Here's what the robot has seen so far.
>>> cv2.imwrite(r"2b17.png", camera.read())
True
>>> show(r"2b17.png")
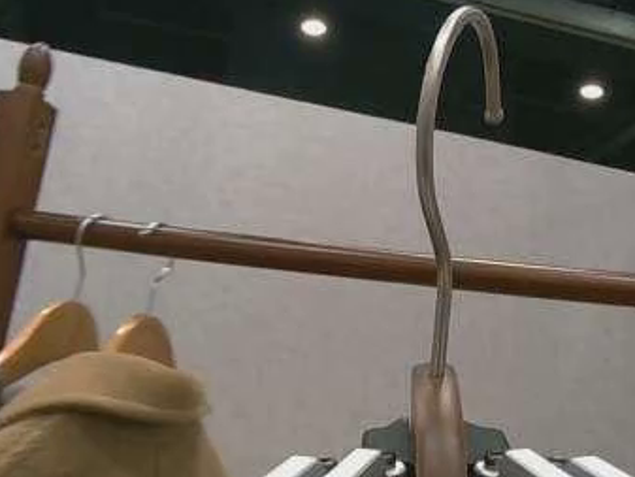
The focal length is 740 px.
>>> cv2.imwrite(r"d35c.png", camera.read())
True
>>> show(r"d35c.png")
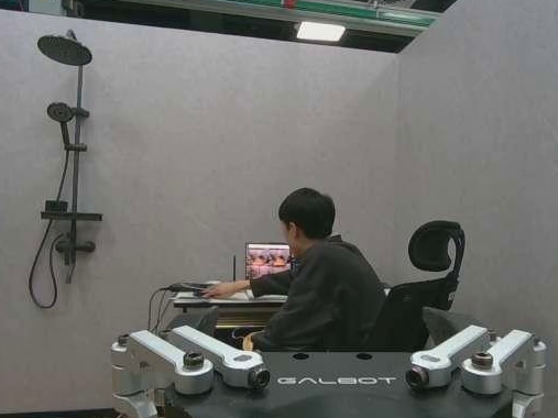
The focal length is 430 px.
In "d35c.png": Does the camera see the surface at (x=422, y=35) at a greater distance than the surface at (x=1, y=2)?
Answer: No.
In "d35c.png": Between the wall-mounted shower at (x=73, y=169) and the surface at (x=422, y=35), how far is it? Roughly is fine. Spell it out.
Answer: One hundred ninety-nine centimetres.
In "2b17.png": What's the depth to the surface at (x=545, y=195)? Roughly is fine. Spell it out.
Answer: Two hundred twenty-eight centimetres.
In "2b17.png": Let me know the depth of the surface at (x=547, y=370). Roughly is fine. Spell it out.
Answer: Two hundred fifteen centimetres.
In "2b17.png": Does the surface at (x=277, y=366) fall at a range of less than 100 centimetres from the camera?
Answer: No.
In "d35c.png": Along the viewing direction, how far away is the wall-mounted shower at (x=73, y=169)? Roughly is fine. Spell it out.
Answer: Two hundred thirty-four centimetres.
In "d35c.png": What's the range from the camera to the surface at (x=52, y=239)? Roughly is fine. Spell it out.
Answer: Two hundred thirty-one centimetres.
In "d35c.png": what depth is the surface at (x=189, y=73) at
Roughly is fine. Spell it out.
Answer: Two hundred forty-three centimetres.
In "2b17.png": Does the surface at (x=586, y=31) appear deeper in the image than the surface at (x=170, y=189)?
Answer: Yes.
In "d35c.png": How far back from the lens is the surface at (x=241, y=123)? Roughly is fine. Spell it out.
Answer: Two hundred forty-seven centimetres.
